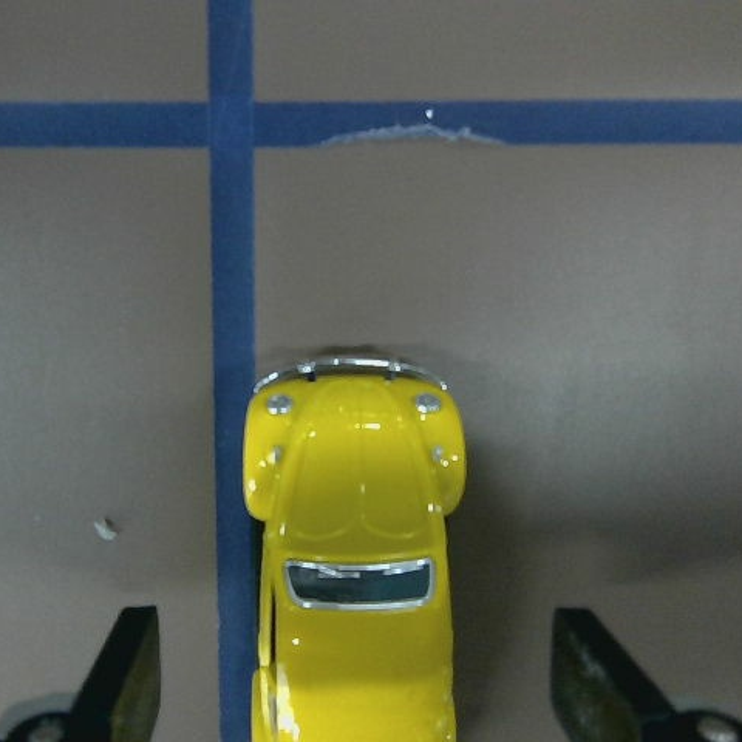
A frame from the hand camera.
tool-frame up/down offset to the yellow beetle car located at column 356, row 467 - Up 4 cm.
